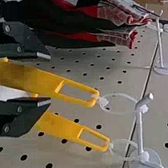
Estimate the camera's range to the spot at pixel x=117, y=67.
Options: 22 centimetres | 31 centimetres
31 centimetres
Estimate the camera's range to the white hook @ x=140, y=112.
Options: 12 centimetres | 8 centimetres
12 centimetres
Estimate the camera's range to the spot at pixel x=100, y=116.
Options: 23 centimetres | 48 centimetres
23 centimetres
Estimate the camera's range to the spot at pixel x=40, y=4.
Options: 27 centimetres | 43 centimetres
27 centimetres
Estimate the camera's range to the spot at pixel x=38, y=125.
Options: 9 centimetres | 20 centimetres
20 centimetres
Estimate the camera's range to the spot at pixel x=4, y=162.
Options: 31 centimetres | 20 centimetres
20 centimetres
How far into the scene is the spot at pixel x=65, y=42, counting from the camera?
Options: 29 centimetres | 17 centimetres
29 centimetres
